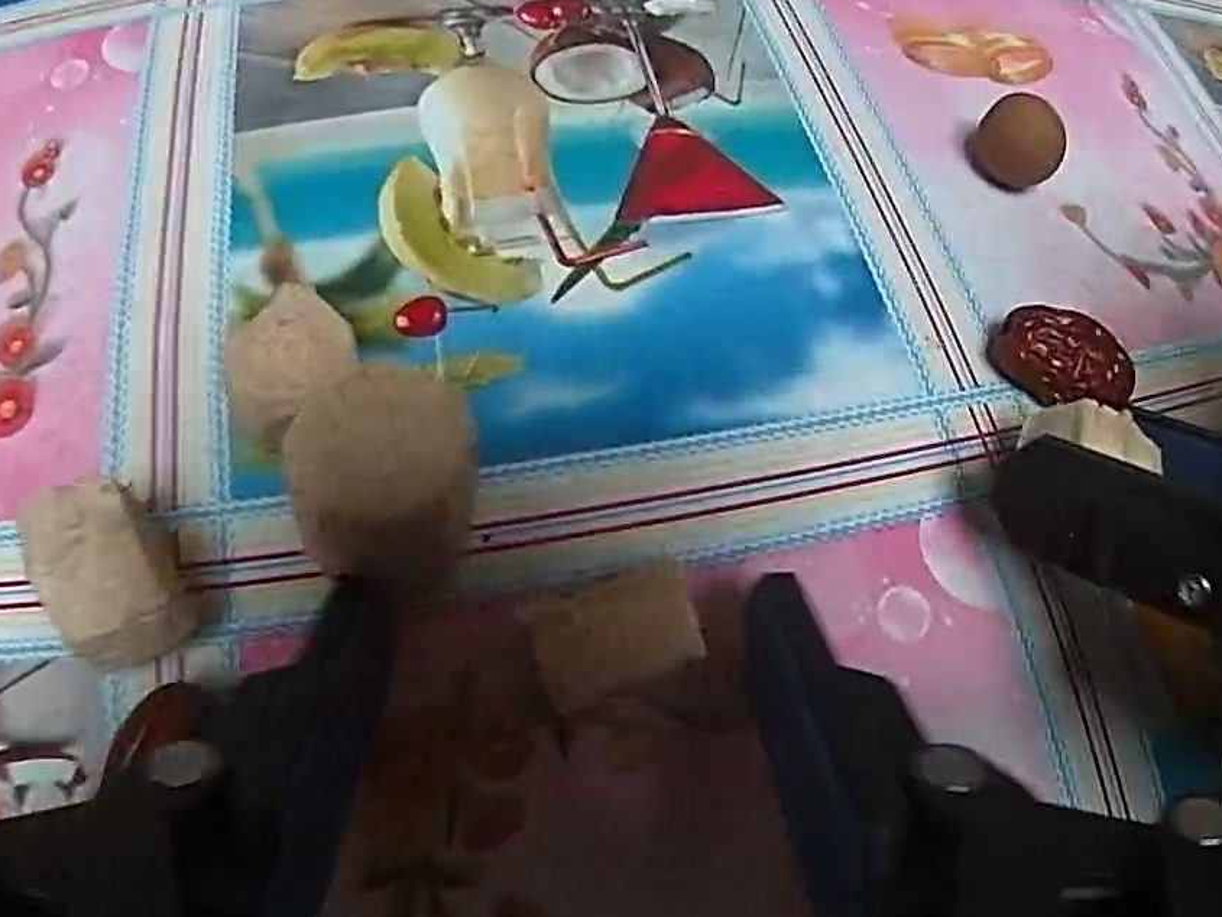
object width the chunk @ x=616, y=645	0.016 m.
the chunk @ x=616, y=645 camera distance	0.119 m.
the chunk @ x=616, y=645 maximum length	0.023 m.
